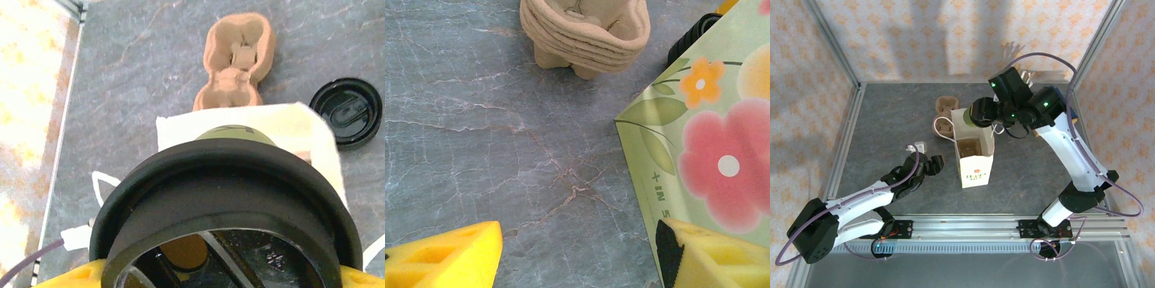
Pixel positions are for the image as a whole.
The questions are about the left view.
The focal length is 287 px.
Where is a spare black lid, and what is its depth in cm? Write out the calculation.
Pixel: (346, 111)
Opposite edges: (331, 81), (371, 138)
Span in the image = √((371 - 331)² + (138 - 81)²) = 70 px
True span ≈ 9.0 cm
Depth = focal length · true span / span in the image = 287 · 9.0 / 70 = 36.9 cm
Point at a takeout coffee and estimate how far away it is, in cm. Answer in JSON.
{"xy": [223, 220], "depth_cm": 6.6}
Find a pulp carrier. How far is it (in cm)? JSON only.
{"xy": [235, 66], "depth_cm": 47.5}
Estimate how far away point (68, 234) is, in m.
0.328
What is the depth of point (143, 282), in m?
0.077
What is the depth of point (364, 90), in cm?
35.7
